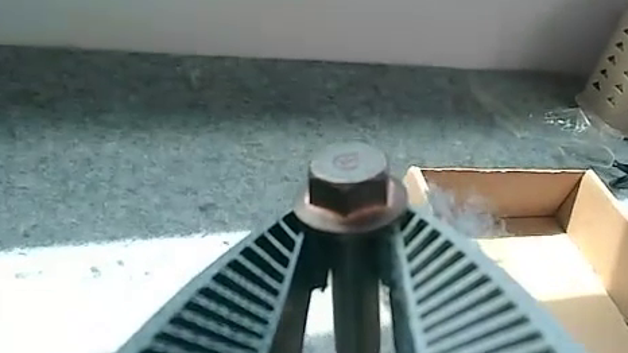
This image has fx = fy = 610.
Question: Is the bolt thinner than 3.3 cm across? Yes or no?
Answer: yes

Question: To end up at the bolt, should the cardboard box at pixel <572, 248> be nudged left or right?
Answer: left

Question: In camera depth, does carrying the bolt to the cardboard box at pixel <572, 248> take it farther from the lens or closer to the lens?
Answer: farther

